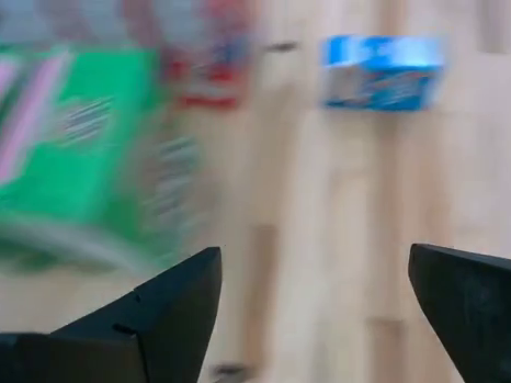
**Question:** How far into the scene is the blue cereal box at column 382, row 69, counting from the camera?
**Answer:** 37.6 centimeters

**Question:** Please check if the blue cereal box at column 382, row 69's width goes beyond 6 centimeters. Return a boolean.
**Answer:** true

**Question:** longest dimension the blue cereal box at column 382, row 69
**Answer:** 12.3 centimeters

